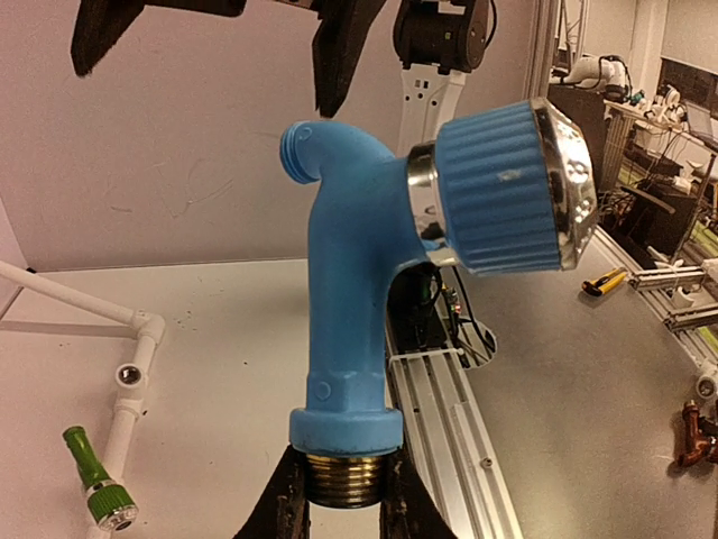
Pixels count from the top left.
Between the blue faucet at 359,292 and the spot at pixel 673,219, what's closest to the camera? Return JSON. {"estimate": "blue faucet at 359,292"}
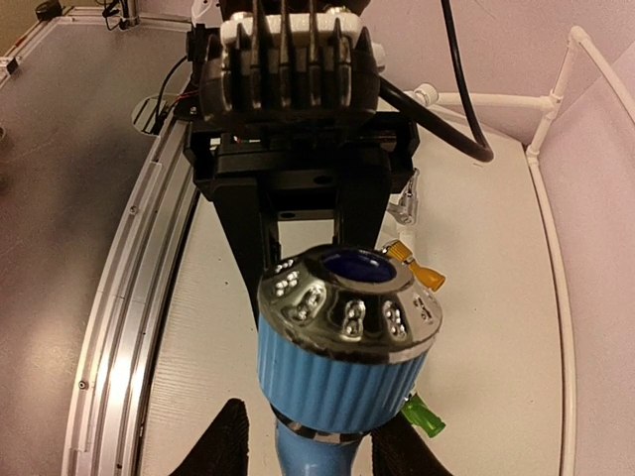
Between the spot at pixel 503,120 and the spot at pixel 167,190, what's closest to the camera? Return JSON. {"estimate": "spot at pixel 167,190"}
